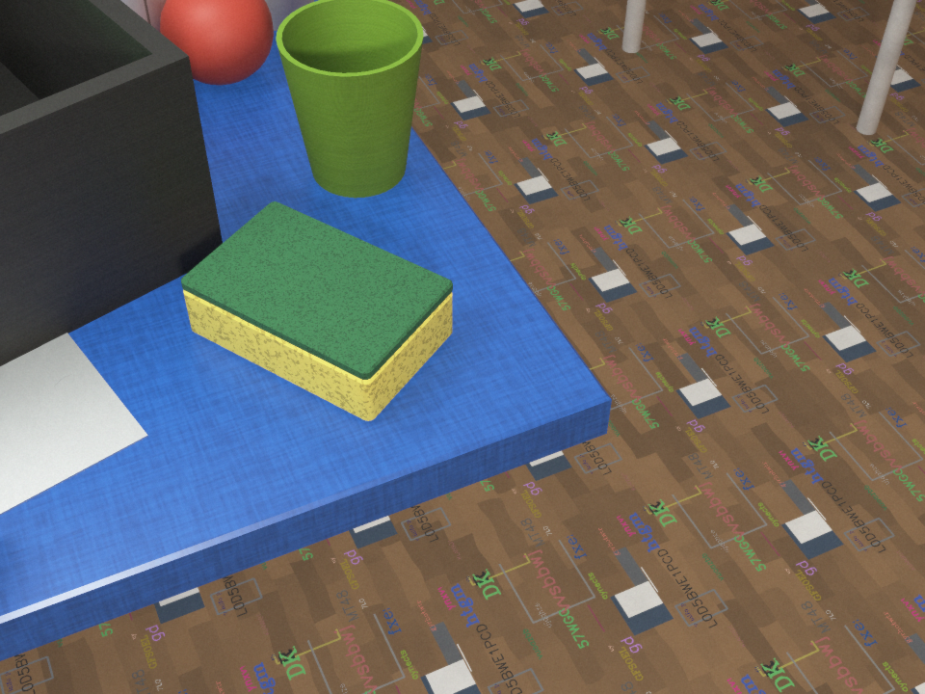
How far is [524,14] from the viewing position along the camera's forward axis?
194.8cm

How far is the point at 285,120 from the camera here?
0.713m

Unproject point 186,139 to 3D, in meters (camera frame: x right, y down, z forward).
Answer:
(-0.130, -0.098, 0.572)

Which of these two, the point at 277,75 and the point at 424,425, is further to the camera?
the point at 277,75

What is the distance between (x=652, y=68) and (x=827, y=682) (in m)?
1.022

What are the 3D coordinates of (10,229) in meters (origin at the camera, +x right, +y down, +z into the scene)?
(-0.200, -0.052, 0.535)

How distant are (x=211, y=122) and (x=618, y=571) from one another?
0.700 m

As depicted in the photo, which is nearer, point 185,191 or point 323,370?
point 323,370

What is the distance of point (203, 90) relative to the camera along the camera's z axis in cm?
73.3

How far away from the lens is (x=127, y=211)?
1.879 feet

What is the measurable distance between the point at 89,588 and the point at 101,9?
0.270 meters

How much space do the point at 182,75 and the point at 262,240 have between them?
86 mm

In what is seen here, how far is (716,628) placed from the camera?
1184 mm

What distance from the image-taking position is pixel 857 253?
5.121ft

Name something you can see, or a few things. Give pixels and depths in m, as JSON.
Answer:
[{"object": "sponge", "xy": [320, 308], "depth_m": 0.555}]

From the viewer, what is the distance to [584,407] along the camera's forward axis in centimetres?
56.4

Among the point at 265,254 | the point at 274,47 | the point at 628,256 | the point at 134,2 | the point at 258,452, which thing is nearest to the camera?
the point at 258,452

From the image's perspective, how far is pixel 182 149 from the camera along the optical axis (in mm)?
574
